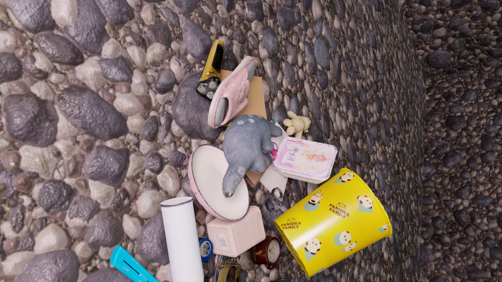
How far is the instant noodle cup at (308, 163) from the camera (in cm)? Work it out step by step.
Edge pixels: (277, 152), (333, 166)
Real size across the view ≈ 17.3 cm
Size in the image = √((333 - 277)² + (166 - 152)²) = 58 px
Focal length ≈ 360 px
Depth = focal length × real size / size in the image = 360 × 17.3 / 58 = 107.4 cm
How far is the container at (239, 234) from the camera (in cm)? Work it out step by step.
Edge pixels: (208, 238), (262, 219)
Real size across the view ≈ 13.7 cm
Size in the image = √((262 - 208)² + (238 - 219)²) = 57 px
Depth = focal length × real size / size in the image = 360 × 13.7 / 57 = 86.5 cm
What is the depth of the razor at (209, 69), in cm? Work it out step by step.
Edge pixels: (223, 42), (202, 96)
Real size across the view ≈ 14.1 cm
Size in the image = √((223 - 202)² + (96 - 42)²) = 58 px
Depth = focal length × real size / size in the image = 360 × 14.1 / 58 = 87.5 cm
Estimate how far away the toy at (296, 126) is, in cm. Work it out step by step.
Edge pixels: (282, 121), (308, 131)
Real size across the view ≈ 8.7 cm
Size in the image = √((308 - 282)² + (131 - 121)²) = 28 px
Depth = focal length × real size / size in the image = 360 × 8.7 / 28 = 111.9 cm
